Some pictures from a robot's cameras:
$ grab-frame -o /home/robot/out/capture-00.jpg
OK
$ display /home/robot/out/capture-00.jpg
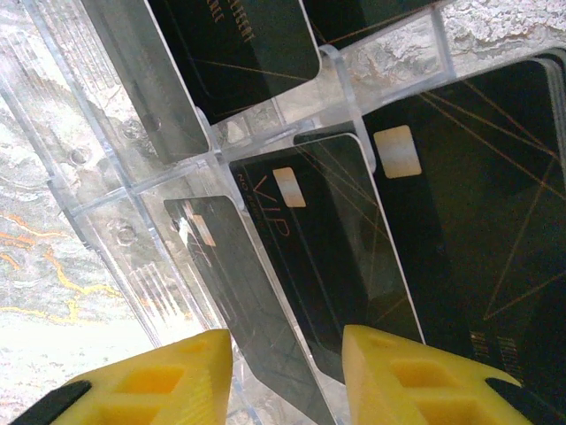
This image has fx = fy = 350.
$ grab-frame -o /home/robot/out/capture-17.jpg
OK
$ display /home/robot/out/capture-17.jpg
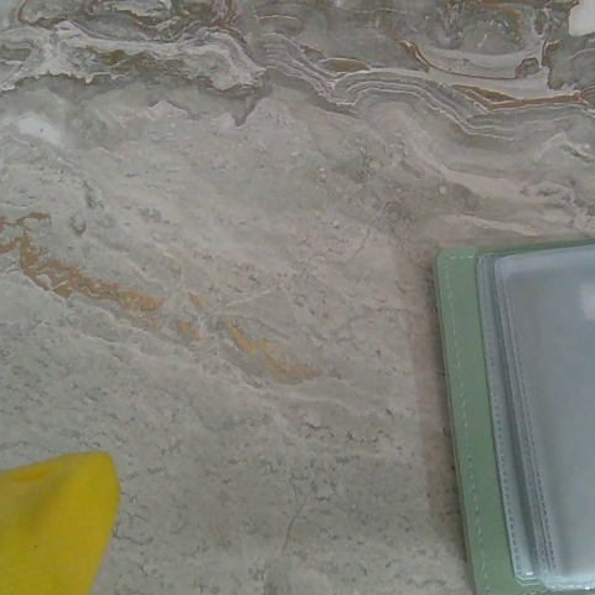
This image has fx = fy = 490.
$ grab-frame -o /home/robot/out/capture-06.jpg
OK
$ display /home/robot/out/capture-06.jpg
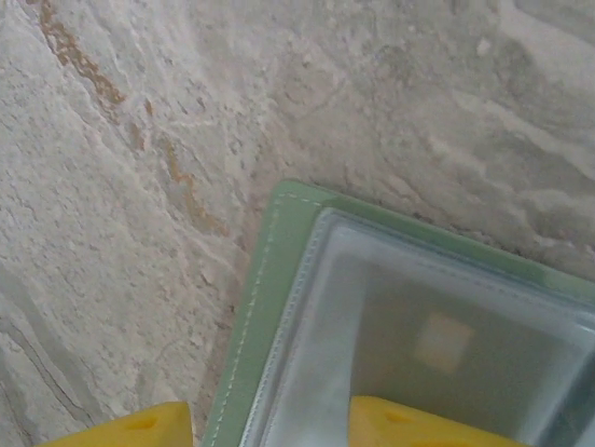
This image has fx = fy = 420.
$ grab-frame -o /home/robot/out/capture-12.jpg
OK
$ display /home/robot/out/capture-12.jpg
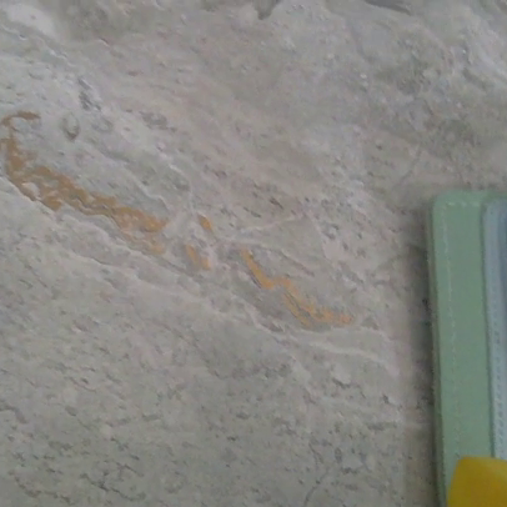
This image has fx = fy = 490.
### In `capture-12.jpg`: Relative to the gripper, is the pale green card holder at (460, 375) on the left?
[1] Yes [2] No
2

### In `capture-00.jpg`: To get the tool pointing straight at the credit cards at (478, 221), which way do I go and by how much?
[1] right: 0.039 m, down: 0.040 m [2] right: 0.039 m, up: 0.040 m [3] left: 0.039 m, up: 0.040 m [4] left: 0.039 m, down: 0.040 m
2

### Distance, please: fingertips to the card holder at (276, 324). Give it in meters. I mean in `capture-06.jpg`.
0.024 m

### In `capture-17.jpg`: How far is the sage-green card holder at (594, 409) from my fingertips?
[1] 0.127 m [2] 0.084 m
2

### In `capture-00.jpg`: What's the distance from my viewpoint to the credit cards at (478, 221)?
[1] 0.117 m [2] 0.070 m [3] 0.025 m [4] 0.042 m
2

